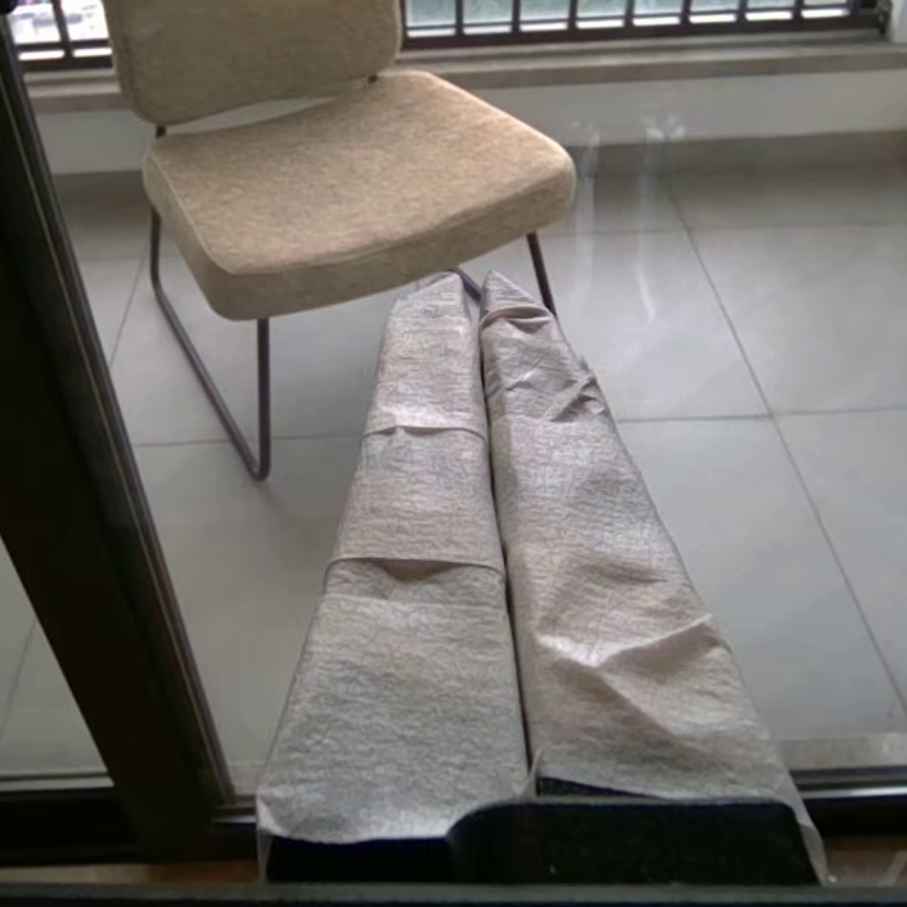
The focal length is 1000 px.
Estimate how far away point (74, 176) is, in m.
2.263
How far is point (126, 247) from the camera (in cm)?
215.5
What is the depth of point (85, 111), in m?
2.200
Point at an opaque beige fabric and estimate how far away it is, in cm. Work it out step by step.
Pixel: (334, 199)
Opposite edges: (175, 239), (549, 139)
Size in the image = sqrt((549 - 175)^2 + (239 - 139)^2) = 387 px
Physical size ≈ 61.8 cm
Distance from the camera = focal length * physical size / size in the image = 1000 * 61.8 / 387 = 159.7 cm
